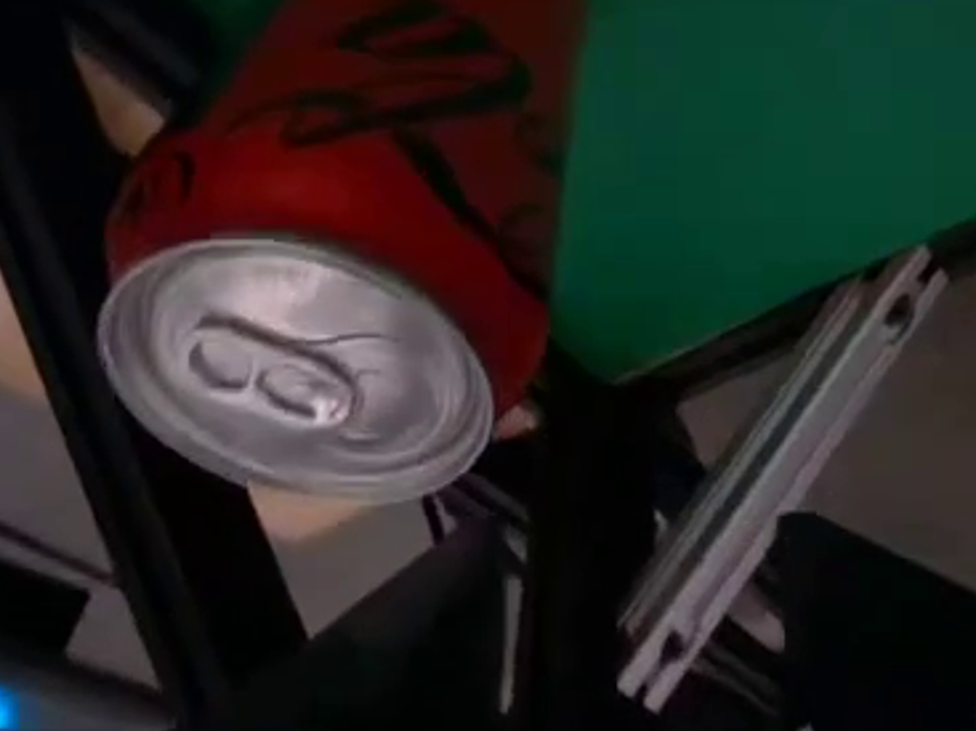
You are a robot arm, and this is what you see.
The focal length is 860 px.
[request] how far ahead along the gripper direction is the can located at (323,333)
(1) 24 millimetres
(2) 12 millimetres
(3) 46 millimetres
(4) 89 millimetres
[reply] 2
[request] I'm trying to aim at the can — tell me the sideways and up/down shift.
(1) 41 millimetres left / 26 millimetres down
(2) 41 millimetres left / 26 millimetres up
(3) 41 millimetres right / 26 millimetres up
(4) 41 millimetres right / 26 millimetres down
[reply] 2
